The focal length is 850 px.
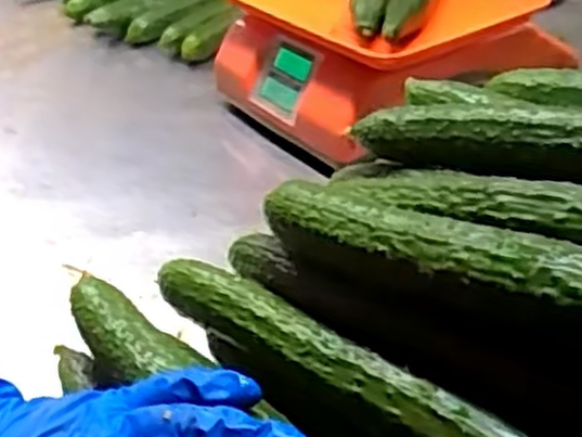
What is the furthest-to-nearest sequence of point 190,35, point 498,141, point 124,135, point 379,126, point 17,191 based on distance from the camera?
point 190,35, point 124,135, point 17,191, point 379,126, point 498,141

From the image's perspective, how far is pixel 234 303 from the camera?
42.0 centimetres

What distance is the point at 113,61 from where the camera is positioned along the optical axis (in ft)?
3.65

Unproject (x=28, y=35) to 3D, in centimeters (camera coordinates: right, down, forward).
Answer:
(-38.1, -26.6, 120.1)

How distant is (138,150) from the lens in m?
0.87

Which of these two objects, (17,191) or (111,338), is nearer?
(111,338)

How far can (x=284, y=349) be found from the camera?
38.8cm

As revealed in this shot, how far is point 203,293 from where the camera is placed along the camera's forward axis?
43.5cm

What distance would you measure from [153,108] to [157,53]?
158 mm

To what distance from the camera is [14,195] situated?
0.80 meters

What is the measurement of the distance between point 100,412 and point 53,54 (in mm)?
891

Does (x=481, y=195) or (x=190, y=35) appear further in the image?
(x=190, y=35)

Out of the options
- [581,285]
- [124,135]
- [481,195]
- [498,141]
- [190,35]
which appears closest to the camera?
[581,285]

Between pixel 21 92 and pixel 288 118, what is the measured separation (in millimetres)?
390

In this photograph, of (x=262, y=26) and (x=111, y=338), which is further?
(x=262, y=26)

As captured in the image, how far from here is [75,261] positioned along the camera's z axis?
0.72m

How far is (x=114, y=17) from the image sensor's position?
114.1 cm

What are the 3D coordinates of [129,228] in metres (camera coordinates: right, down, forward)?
(-0.142, 0.009, 0.731)

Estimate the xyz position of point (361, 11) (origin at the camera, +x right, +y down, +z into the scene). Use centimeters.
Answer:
(6.0, -18.1, 74.9)

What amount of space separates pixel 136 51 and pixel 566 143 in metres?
0.82

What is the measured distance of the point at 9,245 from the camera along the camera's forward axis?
2.404ft

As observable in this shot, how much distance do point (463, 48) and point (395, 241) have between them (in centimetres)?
42.2

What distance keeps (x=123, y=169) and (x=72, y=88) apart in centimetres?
24.9
